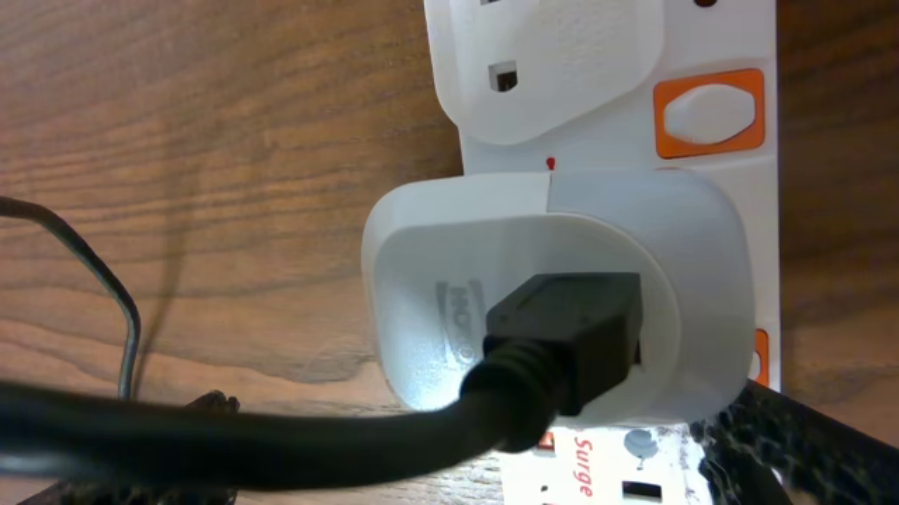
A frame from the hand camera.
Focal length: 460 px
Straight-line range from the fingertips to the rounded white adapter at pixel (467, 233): 0.043 m.
